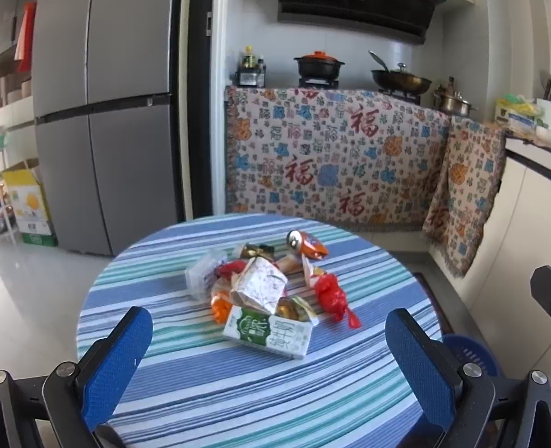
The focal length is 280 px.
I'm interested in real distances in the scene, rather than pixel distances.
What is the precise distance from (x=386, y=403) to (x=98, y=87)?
58.12 inches

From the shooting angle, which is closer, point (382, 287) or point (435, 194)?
point (382, 287)

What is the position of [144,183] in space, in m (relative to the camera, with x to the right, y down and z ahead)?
(-0.599, -0.189, 1.173)

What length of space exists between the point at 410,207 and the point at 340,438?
1171 millimetres

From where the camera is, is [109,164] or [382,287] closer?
[382,287]

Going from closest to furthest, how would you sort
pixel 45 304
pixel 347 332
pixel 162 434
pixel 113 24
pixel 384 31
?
pixel 162 434 < pixel 347 332 < pixel 113 24 < pixel 45 304 < pixel 384 31

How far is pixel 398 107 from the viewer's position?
102.8 centimetres

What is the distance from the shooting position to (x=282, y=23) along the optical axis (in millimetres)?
1394

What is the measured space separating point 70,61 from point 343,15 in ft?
5.07

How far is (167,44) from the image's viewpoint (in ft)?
2.94

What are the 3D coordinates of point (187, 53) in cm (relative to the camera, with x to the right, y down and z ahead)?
(-33.6, -67.5, 91.3)

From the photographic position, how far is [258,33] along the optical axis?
1.43 meters

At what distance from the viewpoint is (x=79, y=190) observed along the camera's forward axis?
1.23m

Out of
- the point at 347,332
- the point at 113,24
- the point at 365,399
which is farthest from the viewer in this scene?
the point at 113,24

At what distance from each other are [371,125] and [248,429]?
111.1 centimetres

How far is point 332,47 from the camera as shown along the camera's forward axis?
4.757ft

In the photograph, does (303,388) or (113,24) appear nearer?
(303,388)

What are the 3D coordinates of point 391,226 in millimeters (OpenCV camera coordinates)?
(565, 11, 1278)

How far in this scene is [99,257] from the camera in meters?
1.48

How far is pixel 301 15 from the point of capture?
53.41 inches

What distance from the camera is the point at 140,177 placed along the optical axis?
1.16 m

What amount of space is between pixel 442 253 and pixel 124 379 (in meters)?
1.43

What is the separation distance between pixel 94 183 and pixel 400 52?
6.408 ft
